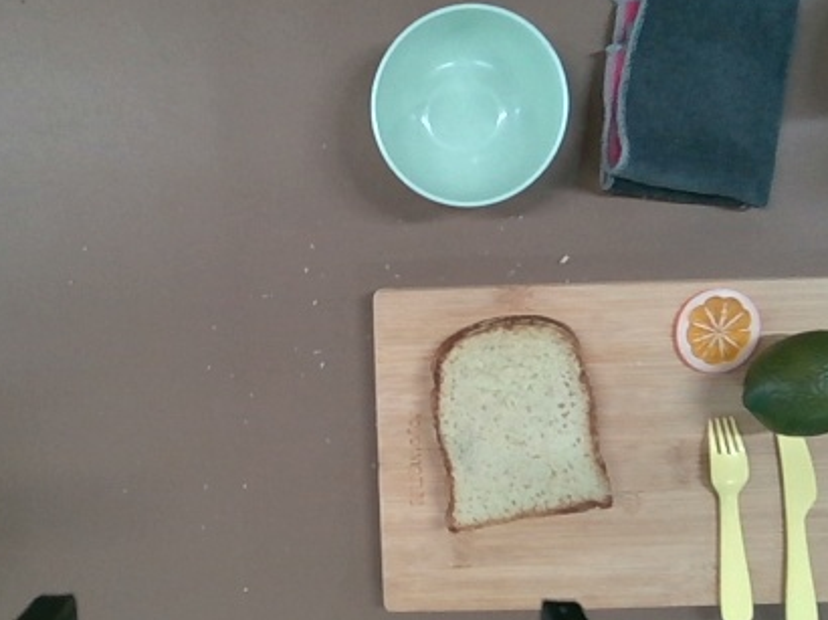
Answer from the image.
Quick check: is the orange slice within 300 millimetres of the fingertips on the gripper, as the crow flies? nope
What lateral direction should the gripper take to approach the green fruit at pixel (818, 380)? right
